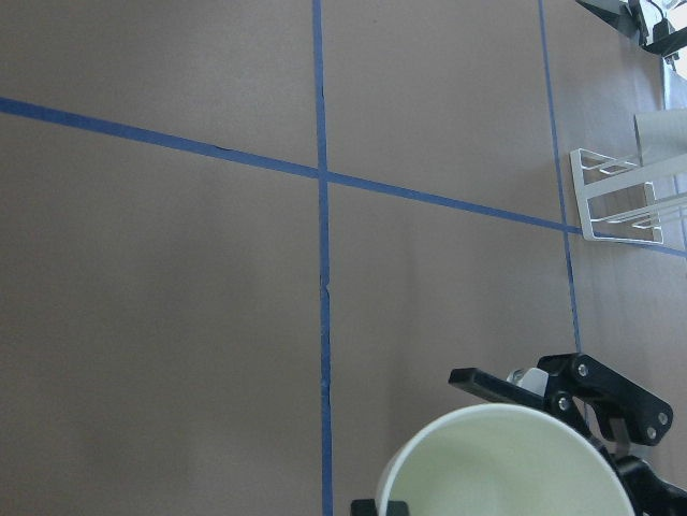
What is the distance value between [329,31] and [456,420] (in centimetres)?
40.6

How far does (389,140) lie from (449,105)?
0.379 ft

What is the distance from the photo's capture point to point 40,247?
315 mm

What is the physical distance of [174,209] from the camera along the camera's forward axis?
0.370 m

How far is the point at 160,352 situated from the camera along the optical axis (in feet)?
1.139

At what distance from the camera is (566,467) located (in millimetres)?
218

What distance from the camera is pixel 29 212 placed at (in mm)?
315

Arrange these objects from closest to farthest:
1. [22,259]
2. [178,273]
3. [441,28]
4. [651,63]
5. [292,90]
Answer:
[22,259], [178,273], [292,90], [441,28], [651,63]

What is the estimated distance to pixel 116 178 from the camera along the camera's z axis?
0.349 m

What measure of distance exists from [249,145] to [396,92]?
195 millimetres

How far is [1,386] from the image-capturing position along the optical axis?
292 millimetres

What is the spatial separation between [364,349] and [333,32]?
1.013 feet

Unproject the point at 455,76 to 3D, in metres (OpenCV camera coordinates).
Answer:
(0.133, -0.219, 0.595)

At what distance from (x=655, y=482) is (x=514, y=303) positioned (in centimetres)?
33.1

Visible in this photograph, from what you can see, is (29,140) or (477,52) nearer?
(29,140)

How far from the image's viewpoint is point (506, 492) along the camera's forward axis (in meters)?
0.235

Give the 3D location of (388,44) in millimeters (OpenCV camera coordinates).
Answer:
(47, -232, 535)

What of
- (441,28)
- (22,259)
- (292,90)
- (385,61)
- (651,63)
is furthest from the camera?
(651,63)

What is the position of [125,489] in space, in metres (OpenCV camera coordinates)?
(-0.141, 0.147, 0.320)

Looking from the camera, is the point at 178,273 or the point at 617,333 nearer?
the point at 178,273

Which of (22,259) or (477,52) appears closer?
(22,259)

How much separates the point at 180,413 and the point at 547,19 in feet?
2.466

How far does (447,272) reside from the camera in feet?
1.737
